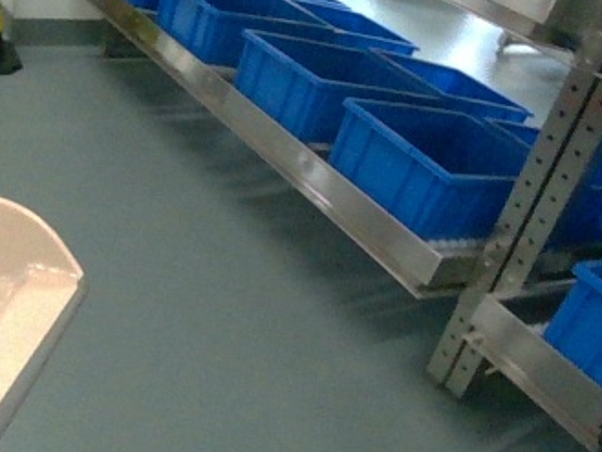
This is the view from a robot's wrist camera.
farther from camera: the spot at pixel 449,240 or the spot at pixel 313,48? the spot at pixel 313,48
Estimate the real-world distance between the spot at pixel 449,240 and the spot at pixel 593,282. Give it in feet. 1.2 feet
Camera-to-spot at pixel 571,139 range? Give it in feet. 4.6 feet
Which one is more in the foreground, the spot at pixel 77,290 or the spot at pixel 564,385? the spot at pixel 77,290
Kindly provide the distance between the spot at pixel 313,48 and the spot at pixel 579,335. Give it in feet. 3.7 feet
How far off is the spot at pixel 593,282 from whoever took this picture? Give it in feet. 4.4 feet
